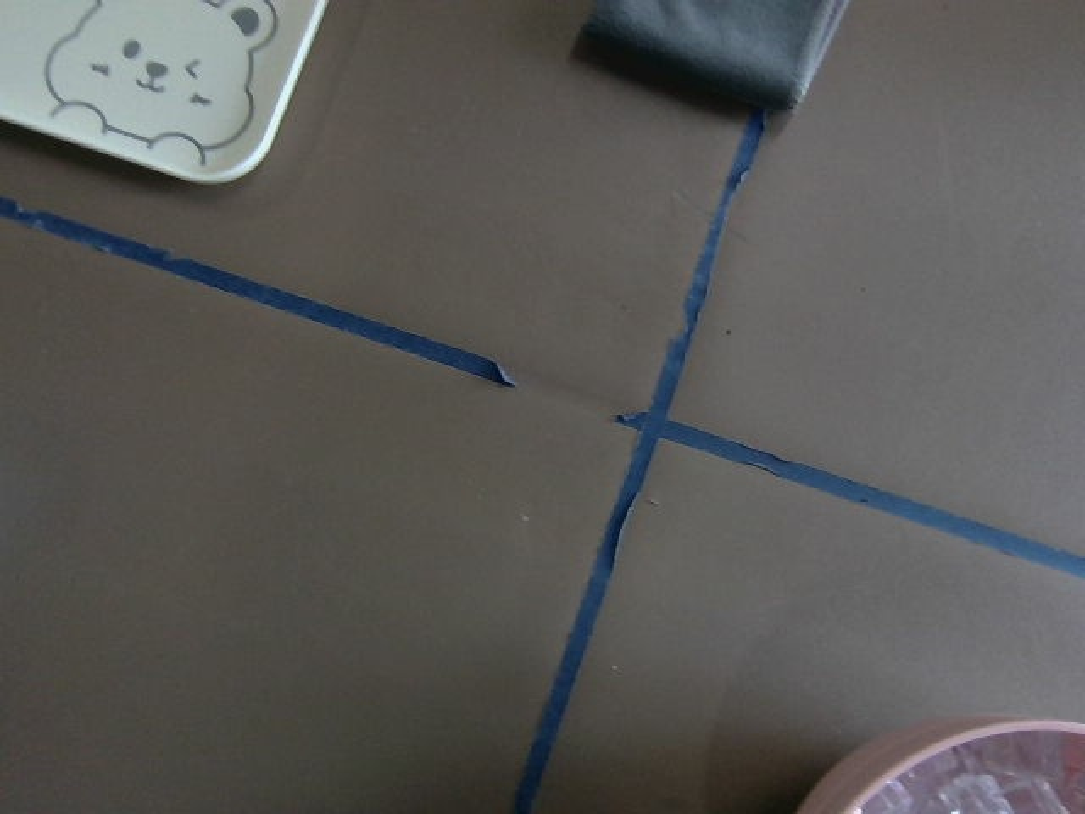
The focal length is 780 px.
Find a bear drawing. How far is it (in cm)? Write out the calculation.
Pixel: (160, 68)
Edge pixels: (65, 36), (249, 85)
Size in the image = √((249 − 65)² + (85 − 36)²) = 190 px
Real size ≈ 10.2 cm
Depth = focal length × real size / size in the image = 780 × 10.2 / 190 = 41.9 cm
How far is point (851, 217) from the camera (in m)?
0.410
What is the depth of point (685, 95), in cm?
41.5
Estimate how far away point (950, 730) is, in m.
0.301
